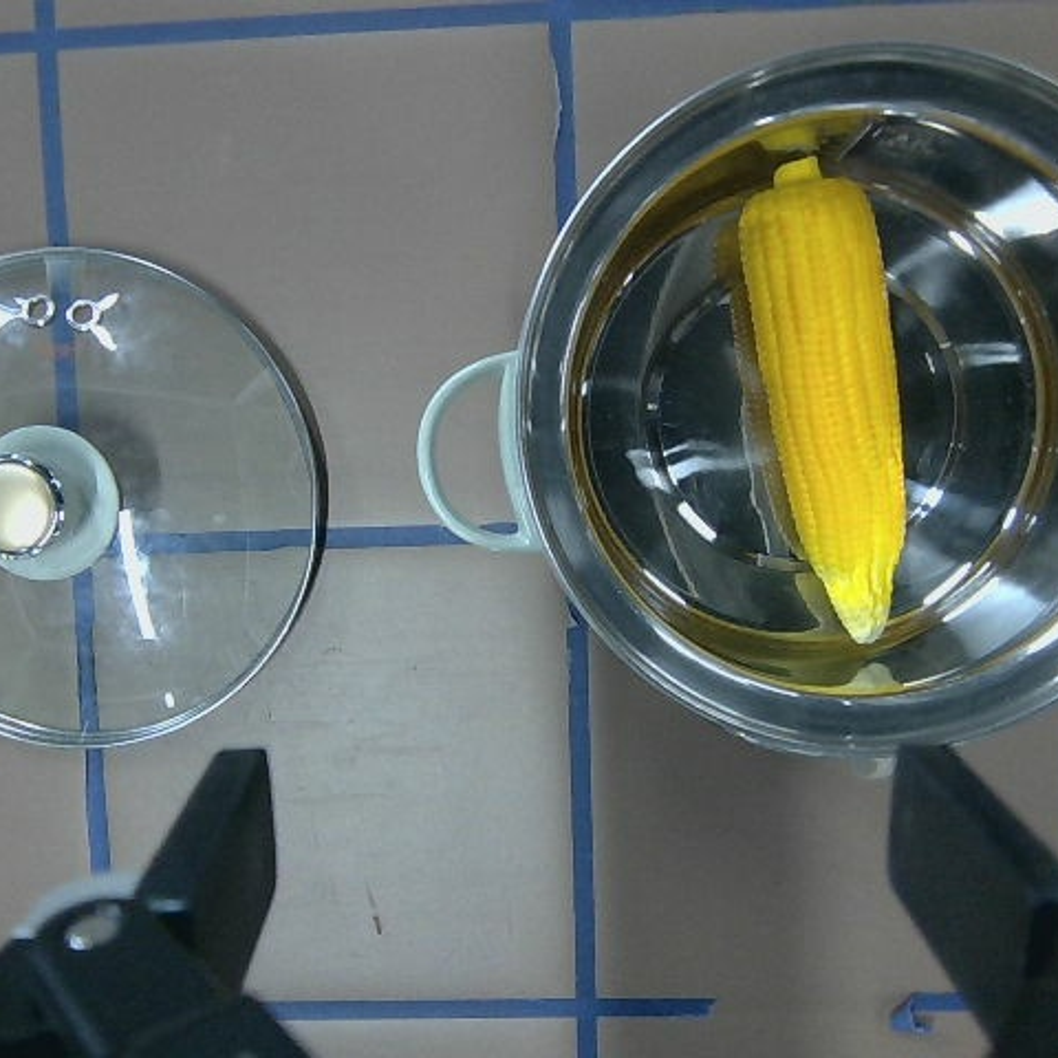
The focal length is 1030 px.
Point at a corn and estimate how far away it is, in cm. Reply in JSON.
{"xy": [812, 265], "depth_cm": 37.8}
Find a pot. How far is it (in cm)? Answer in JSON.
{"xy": [1032, 232], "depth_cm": 37.4}
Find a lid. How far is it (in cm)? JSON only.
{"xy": [78, 472], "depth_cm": 44.8}
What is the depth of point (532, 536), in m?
0.36
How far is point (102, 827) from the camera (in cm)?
50.8
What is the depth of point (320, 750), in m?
0.50
